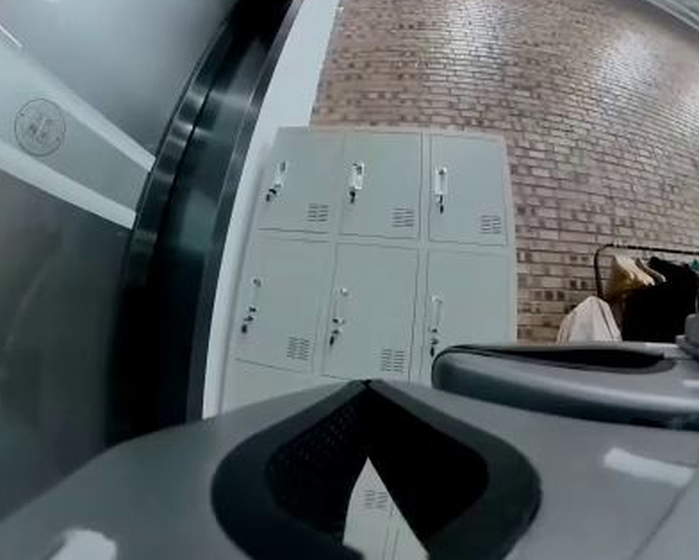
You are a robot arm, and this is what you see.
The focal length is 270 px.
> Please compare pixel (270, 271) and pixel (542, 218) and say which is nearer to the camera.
Pixel (270, 271) is closer.
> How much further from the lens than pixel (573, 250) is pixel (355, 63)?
My estimate is 36 cm.
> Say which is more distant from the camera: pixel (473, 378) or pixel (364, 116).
The farther one is pixel (364, 116).
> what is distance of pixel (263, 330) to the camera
86 cm, roughly.
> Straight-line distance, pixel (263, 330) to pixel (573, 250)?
I'd say 150 cm.
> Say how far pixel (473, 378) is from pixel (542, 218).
approx 151 cm
